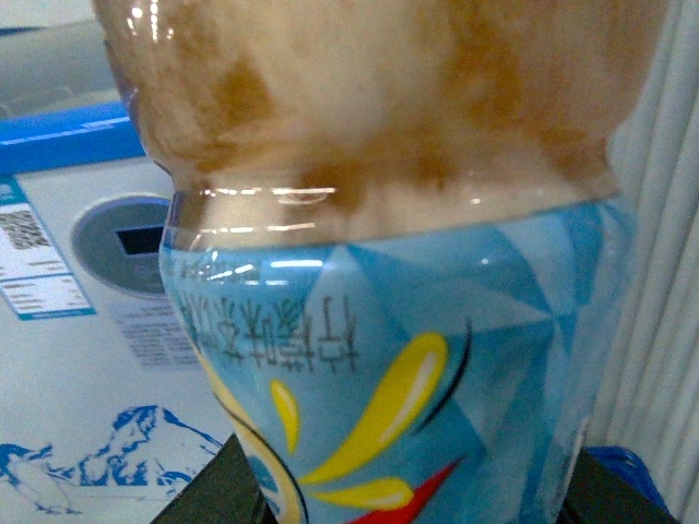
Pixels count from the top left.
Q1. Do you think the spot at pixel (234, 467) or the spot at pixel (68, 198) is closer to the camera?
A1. the spot at pixel (234, 467)

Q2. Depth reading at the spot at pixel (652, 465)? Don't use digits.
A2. sixty centimetres

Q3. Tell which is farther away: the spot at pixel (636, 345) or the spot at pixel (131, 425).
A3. the spot at pixel (636, 345)

